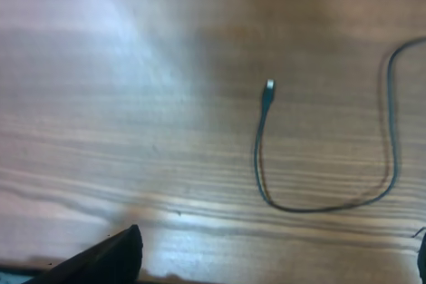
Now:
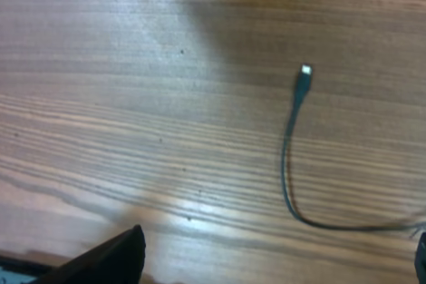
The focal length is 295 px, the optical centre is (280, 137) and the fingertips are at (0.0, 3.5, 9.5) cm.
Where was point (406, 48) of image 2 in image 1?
[343, 65]
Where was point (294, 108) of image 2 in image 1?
[262, 114]
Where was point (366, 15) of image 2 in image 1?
[312, 42]
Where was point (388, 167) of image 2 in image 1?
[339, 157]
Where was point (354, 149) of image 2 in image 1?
[312, 144]
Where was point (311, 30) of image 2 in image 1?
[272, 54]
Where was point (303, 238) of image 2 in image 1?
[276, 222]
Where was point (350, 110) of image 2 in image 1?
[305, 113]
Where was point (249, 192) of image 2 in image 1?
[230, 186]
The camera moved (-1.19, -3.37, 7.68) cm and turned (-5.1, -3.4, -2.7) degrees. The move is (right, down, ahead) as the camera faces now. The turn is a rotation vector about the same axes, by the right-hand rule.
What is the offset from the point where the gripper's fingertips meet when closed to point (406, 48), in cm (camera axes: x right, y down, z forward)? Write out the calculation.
Match in image 1: (343, 65)
Lens distortion: small
Without the rotation = (343, 65) rotated by (5.1, 3.4, 2.7) degrees = (368, 39)
Parallax in x = 368 − 406 = -38 px
Pixels from centre = 368 − 280 = 88 px
Depth = (focal length × move right − pixels from centre × move ahead) ÷ parallax = (295 × (-1.19) − 88 × 7.68) ÷ (-38) = (-351.05 − 675.84) ÷ (-38) = -1026.89 ÷ (-38) = 27.0 cm
Right of the camera = (x − centre x) × depth ÷ focal length = (406 − 280) × 27.0 ÷ 295 = 11.5 cm
Down from the camera = (y − centre y) × depth ÷ focal length = (48 − 137) × 27.0 ÷ 295 = -8.1 cm
From the fingertips = (right, down, depth) − fingertips = (11.5, -8.1, 27.0) − (0.0, 3.5, 9.5) = (11.5, -11.6, 17.5) cm
Between the fingers? no
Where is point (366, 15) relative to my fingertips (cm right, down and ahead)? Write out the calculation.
Match in image 1: (312, 42)
Lens distortion: small
Without the rotation = (312, 42) rotated by (5.1, 3.4, 2.7) degrees = (337, 13)
Parallax in x = 337 − 366 = -29 px
Pixels from centre = 337 − 280 = 57 px
Depth = (focal length × move right − pixels from centre × move ahead) ÷ parallax = (295 × (-1.19) − 57 × 7.68) ÷ (-29) = (-351.05 − 437.76) ÷ (-29) = -788.81 ÷ (-29) = 27.2 cm
Right of the camera = (x − centre x) × depth ÷ focal length = (366 − 280) × 27.2 ÷ 295 = 7.9 cm
Down from the camera = (y − centre y) × depth ÷ focal length = (15 − 137) × 27.2 ÷ 295 = -11.2 cm
From the fingertips = (right, down, depth) − fingertips = (7.9, -11.2, 27.2) − (0.0, 3.5, 9.5) = (7.9, -14.7, 17.7) cm
Between the fingers? no
